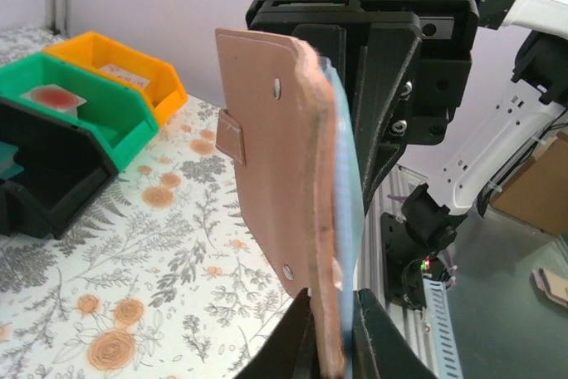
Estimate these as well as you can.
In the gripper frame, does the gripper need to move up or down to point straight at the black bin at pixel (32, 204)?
It's down.

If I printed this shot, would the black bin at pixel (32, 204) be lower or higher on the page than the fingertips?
The black bin at pixel (32, 204) is higher in the shot.

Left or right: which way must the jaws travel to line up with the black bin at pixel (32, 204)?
Left, as far as I can tell.

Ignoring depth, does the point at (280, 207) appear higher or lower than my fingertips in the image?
The point at (280, 207) is higher in the image.

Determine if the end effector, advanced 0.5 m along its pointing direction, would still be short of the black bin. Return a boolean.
False

